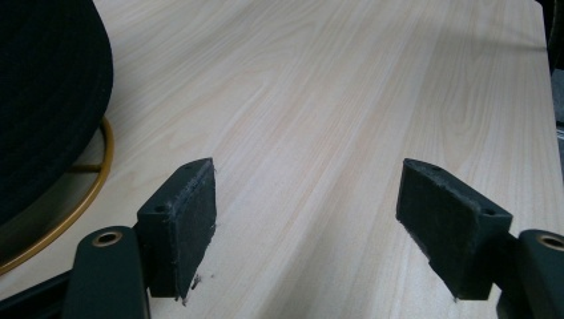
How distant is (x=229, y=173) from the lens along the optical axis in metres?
0.191

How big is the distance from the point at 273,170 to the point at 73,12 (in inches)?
5.73

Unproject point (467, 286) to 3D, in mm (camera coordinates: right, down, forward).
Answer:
(47, 32, 73)

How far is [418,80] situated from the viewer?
0.261 m

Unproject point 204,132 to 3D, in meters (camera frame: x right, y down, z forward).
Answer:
(-0.058, -0.020, 0.214)

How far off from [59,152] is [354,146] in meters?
0.174

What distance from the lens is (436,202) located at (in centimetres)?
8.2

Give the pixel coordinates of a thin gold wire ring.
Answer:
(93,177)

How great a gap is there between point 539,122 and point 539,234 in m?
0.228

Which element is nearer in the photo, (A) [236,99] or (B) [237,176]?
(B) [237,176]

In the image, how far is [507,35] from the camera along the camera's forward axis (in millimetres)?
319

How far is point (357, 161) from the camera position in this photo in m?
0.201

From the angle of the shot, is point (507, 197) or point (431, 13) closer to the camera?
point (507, 197)

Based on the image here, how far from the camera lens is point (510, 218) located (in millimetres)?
67

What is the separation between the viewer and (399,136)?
0.217 m

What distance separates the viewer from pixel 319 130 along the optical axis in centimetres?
21.8

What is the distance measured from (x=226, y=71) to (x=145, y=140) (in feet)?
0.322

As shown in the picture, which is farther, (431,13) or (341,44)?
(431,13)
